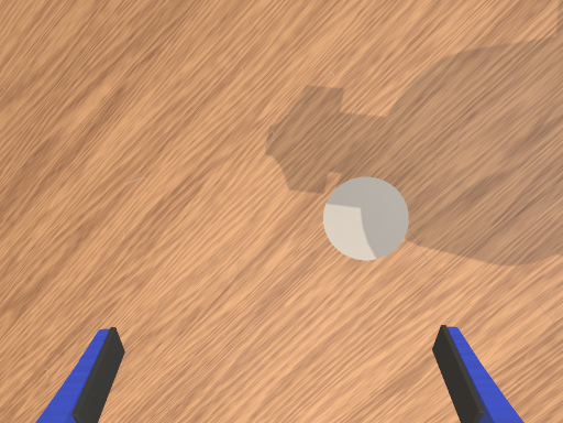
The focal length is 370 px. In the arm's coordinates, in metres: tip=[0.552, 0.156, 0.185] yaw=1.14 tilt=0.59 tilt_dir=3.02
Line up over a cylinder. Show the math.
Cylinder: pixel (365, 218)
Going straight down, the gripper lands at: (316, 267)
Gap right in the image ≈ 0.032 m
Gap up in the image ≈ 0.036 m
Image right, in the arm's axes = (cos(yaw), sin(yaw)) = (cos(1.14), sin(1.14)) = (0.418, 0.909)
Image up, in the arm's axes = (-sin(yaw), cos(yaw)) = (-0.909, 0.418)
Move = gap right × image right + gap up × image up = 0.032 × (0.418, 0.909) + 0.036 × (-0.909, 0.418) = (-0.019, 0.044) m
Target = tip + move = (0.552, 0.156) + (-0.019, 0.044) = (0.533, 0.200) m
Distance to move = √((-0.019)² + 0.044²) = 0.048 m
Already lined up (within 0.02 m)? 0.048 ≥ 0.02, so no
